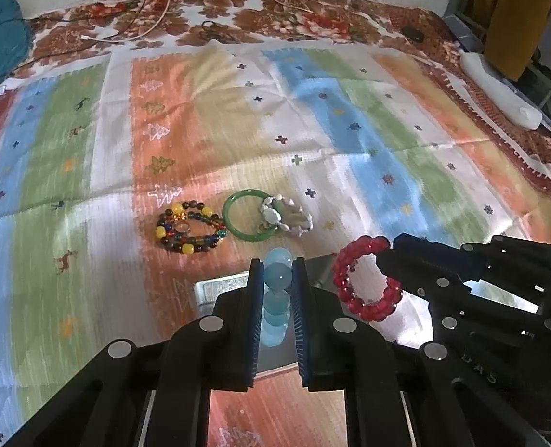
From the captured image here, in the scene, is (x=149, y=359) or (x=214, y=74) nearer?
(x=149, y=359)

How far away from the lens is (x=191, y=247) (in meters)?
0.329

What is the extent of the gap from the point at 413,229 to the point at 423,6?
3.914 ft

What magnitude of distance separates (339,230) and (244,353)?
0.310m

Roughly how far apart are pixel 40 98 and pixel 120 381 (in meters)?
0.639

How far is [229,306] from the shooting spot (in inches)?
3.66

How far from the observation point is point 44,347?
221 mm

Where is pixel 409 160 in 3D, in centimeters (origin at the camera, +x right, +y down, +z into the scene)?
(24.0, -10.8, 48.2)

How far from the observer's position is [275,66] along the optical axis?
0.588 meters

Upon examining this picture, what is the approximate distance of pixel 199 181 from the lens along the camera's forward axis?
369mm

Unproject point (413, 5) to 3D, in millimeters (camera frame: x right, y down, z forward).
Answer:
(607, -935, 925)

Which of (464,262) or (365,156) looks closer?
(464,262)

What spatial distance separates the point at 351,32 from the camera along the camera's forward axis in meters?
0.781

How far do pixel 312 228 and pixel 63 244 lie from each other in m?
0.313

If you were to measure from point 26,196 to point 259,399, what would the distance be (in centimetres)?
39.8

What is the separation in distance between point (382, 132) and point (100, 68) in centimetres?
60.7

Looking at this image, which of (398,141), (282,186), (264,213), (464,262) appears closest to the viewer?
(464,262)

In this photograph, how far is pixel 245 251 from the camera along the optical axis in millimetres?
345

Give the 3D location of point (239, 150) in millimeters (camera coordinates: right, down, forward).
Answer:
(-52, -103, 410)

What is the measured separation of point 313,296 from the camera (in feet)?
0.315

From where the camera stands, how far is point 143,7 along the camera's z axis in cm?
64.1

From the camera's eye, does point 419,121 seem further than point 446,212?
Yes

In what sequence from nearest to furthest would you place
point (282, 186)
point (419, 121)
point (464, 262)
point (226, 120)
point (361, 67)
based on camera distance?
point (464, 262)
point (282, 186)
point (226, 120)
point (419, 121)
point (361, 67)
